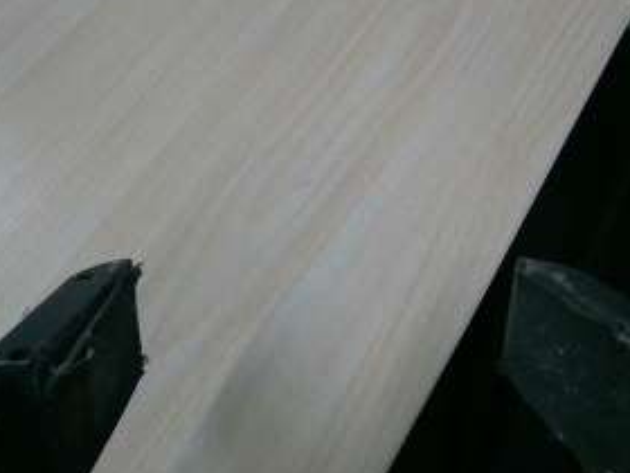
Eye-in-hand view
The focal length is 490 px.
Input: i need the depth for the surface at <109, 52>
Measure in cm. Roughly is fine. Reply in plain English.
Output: The surface at <109, 52> appears at a camera distance of 18 centimetres.
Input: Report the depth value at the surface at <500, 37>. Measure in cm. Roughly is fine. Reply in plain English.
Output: Seen from the camera, the surface at <500, 37> lies at a depth of 16 centimetres.
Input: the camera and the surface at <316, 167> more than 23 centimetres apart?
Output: nope
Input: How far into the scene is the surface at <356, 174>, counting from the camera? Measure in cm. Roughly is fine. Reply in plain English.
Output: The z-distance from the camera to the surface at <356, 174> is 14 centimetres.
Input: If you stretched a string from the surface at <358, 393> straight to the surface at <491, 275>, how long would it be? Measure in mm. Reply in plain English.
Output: The actual distance between the surface at <358, 393> and the surface at <491, 275> is close to 43 millimetres.
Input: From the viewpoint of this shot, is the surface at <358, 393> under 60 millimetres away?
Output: nope
